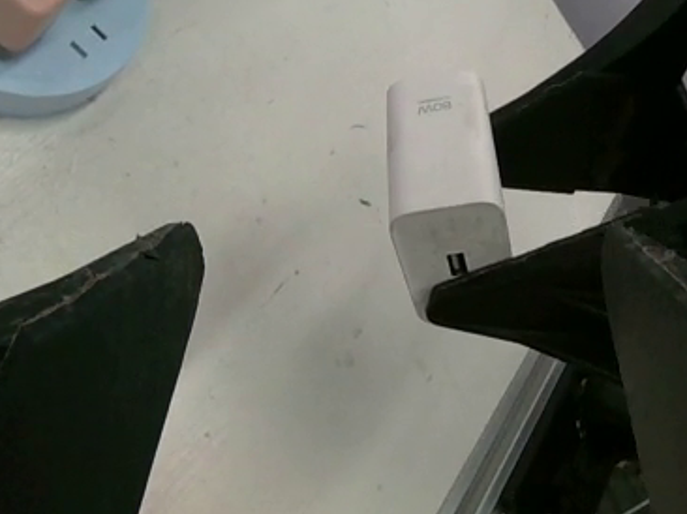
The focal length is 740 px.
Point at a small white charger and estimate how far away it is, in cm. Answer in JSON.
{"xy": [449, 229], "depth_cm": 19.9}
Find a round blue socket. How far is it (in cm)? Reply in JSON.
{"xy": [94, 36], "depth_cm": 31.6}
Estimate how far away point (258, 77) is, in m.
0.399
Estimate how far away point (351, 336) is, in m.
0.399
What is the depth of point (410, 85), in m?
0.228
